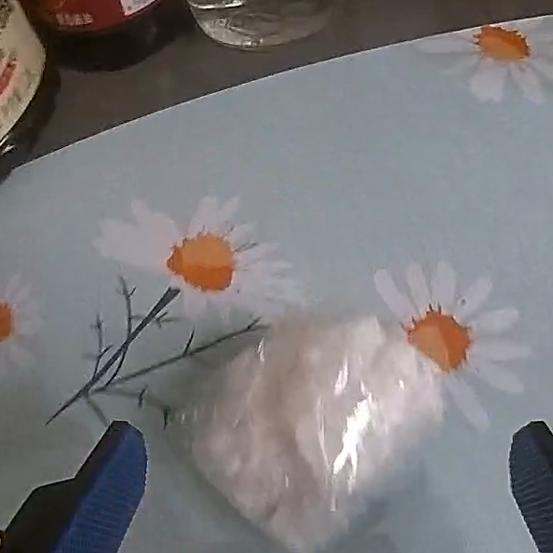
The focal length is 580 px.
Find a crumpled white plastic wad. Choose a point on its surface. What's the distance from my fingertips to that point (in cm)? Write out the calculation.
Where the fingertips would meet: pixel (330, 432), depth ~ 13.1 cm
Crumpled white plastic wad: pixel (316, 438), depth ~ 11.4 cm
Ahead = object depth - fingertip depth = 11.4 - 13.1 = -1.7 cm
Right of the fingertips ~ -0.3 cm
Down from the fingertips ~ -0.3 cm
Distance = sqrt(ahead**2 + right**2 + down**2) = sqrt((-1.7)**2 + (-0.3)**2 + (-0.3)**2) = 1.8 cm
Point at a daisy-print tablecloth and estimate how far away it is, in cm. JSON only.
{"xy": [516, 182], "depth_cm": 18.8}
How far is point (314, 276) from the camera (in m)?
0.173
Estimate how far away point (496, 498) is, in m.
0.146
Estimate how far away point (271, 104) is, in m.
0.202
